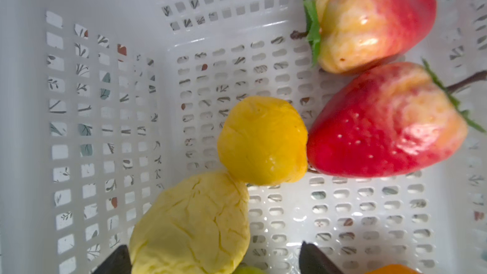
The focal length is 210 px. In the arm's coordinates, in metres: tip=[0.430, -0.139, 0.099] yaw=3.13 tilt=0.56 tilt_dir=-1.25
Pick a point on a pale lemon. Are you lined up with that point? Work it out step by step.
Pale lemon: pixel (190, 241)
Going straight down, the gripper lands at: (217, 246)
Error right in the picture: about -0.013 m
Error up in the picture: about 0.003 m
Picture right, in the arm's axes = (cos(yaw), sin(yaw)) = (cos(3.13), sin(3.13)) = (-1.000, 0.012)
Picture up, in the arm's axes = (-sin(yaw), cos(yaw)) = (-0.012, -1.000)
Move = error right * picture right + error up * picture up = -0.013 * (-1.000, 0.012) + 0.003 * (-0.012, -1.000) = (0.013, -0.003) m
Target = tip + move = (0.430, -0.139) + (0.013, -0.003) = (0.443, -0.142) m
Distance to move = sqrt(0.013^2 + (-0.003)^2) = 0.013 m
Lined up (within 0.02 m)? 0.013 < 0.02, so yes
